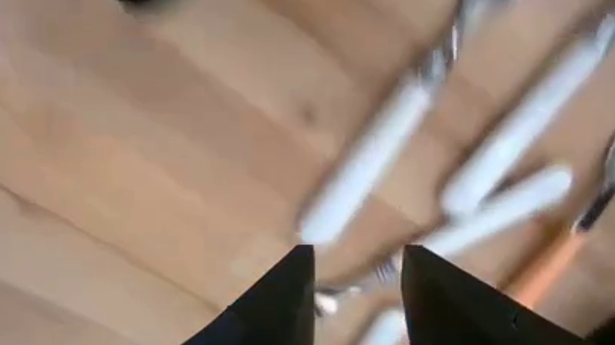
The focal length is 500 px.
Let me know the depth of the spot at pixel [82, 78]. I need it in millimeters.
179
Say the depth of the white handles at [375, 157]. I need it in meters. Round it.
0.20
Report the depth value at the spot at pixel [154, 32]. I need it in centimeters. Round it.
17
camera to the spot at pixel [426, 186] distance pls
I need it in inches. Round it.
8
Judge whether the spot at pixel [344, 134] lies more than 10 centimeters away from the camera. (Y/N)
Y
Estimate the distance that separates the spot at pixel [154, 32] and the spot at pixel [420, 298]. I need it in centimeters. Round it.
13
